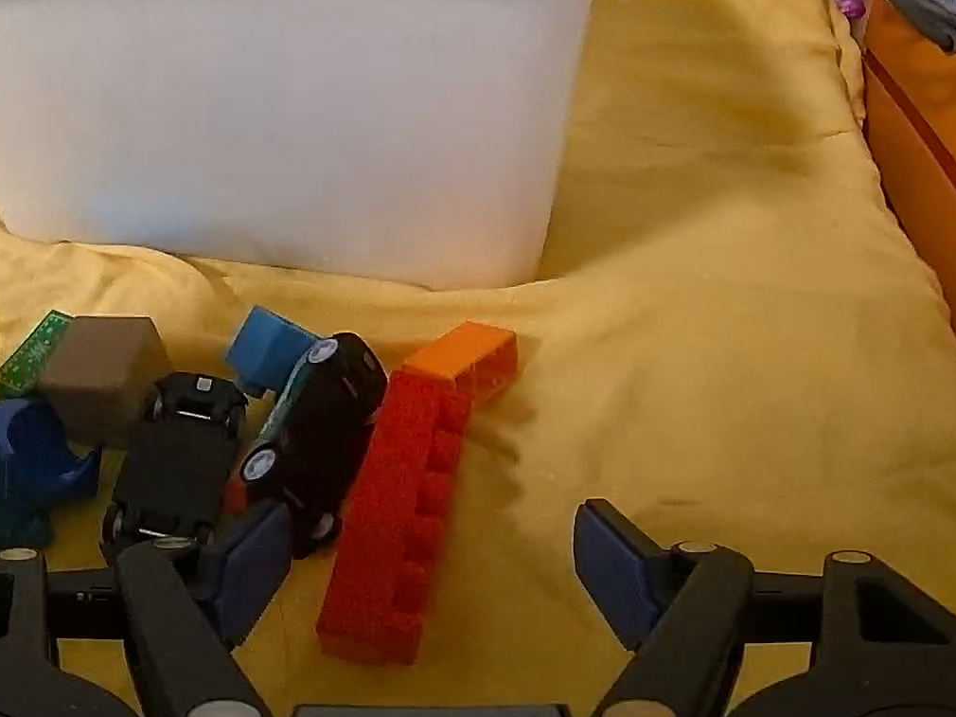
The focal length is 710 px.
Query: Does the width of the long red studded plastic brick seen at <403, 517> exceed 4.7 centimeters? Reply YES or NO.
Result: NO
Query: Looking at this photo, what's the depth of the white plastic tub seen at <275, 89>? Answer in a sentence.
Result: The depth is 20.1 centimeters.
Query: Please identify which of the long red studded plastic brick seen at <403, 517> and the yellow cloth seen at <729, 328> is nearest the camera. Answer in a sentence.
Result: That would be the long red studded plastic brick.
